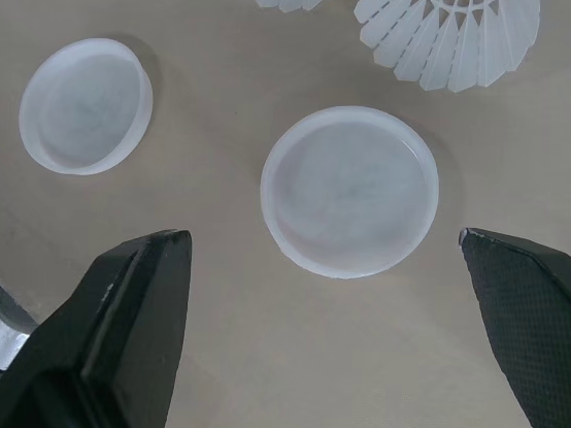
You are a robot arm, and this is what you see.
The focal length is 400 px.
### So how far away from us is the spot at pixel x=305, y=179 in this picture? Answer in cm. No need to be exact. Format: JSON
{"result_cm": 17}

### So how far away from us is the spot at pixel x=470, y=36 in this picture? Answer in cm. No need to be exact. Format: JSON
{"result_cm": 17}

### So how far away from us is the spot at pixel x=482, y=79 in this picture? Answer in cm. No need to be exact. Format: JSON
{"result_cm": 16}

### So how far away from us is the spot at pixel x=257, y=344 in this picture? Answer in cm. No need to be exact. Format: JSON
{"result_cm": 16}

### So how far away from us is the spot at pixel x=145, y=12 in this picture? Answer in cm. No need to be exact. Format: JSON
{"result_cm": 21}

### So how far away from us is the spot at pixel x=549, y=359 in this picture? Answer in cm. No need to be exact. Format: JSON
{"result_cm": 7}

